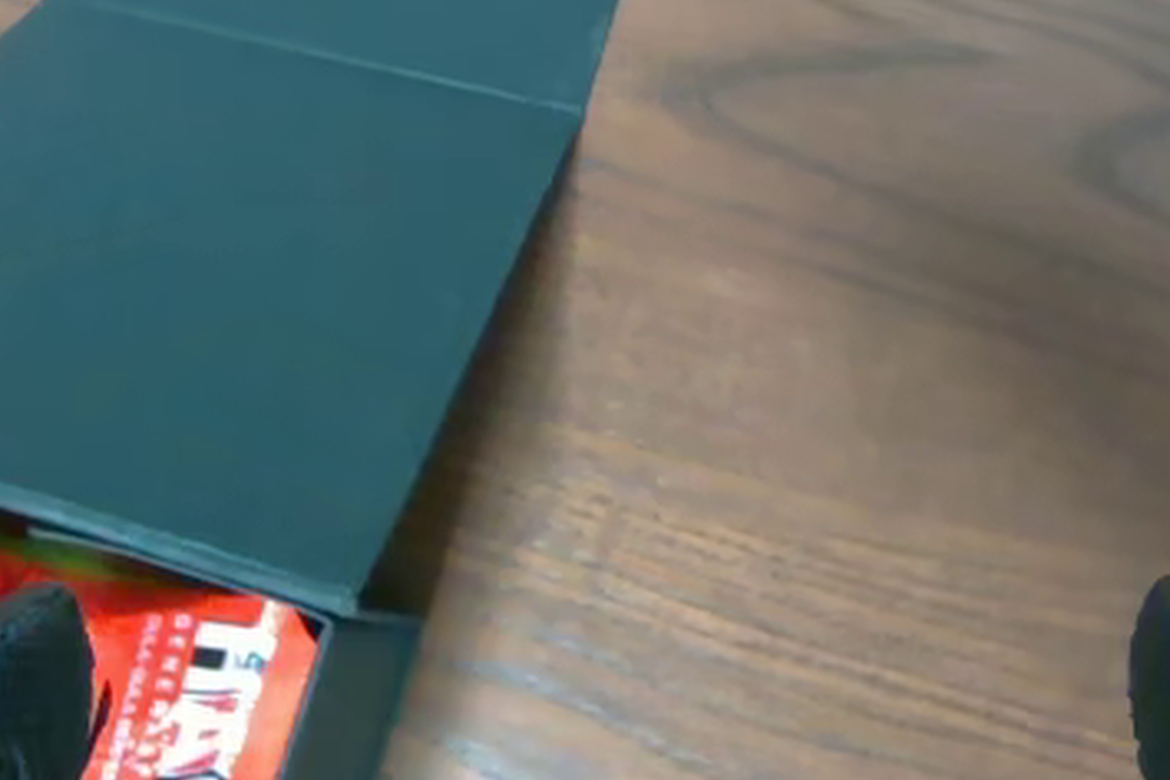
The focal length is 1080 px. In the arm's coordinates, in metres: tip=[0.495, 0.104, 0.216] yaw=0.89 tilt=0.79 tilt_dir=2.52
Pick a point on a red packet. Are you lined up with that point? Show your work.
Red packet: pixel (160, 689)
Spot straight below the gripper: (647, 673)
Error right in the image ≈ -0.113 m
Error up in the image ≈ -0.005 m
Image right, in the arm's axes = (cos(yaw), sin(yaw)) = (cos(0.89), sin(0.89)) = (0.629, 0.777)
Image up, in the arm's axes = (-sin(yaw), cos(yaw)) = (-0.777, 0.629)
Move = error right × image right + error up × image up = -0.113 × (0.629, 0.777) + (-0.005) × (-0.777, 0.629) = (-0.067, -0.091) m
Goal = tip + move = (0.495, 0.104) + (-0.067, -0.091) = (0.428, 0.013) m
Distance to move = √((-0.067)² + (-0.091)²) = 0.113 m
Lined up (within 0.02 m)? 0.113 ≥ 0.02, so no
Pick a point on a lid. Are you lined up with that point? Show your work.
Lid: pixel (259, 180)
Spot straight below the gripper: (647, 673)
Error right in the image ≈ -0.117 m
Error up in the image ≈ 0.142 m
Image right, in the arm's axes = (cos(yaw), sin(yaw)) = (cos(0.89), sin(0.89)) = (0.629, 0.777)
Image up, in the arm's axes = (-sin(yaw), cos(yaw)) = (-0.777, 0.629)
Move = error right × image right + error up × image up = -0.117 × (0.629, 0.777) + 0.142 × (-0.777, 0.629) = (-0.184, -0.002) m
Goal = tip + move = (0.495, 0.104) + (-0.184, -0.002) = (0.311, 0.102) m
Distance to move = √((-0.184)² + (-0.002)²) = 0.184 m
Lined up (within 0.02 m)? 0.184 ≥ 0.02, so no
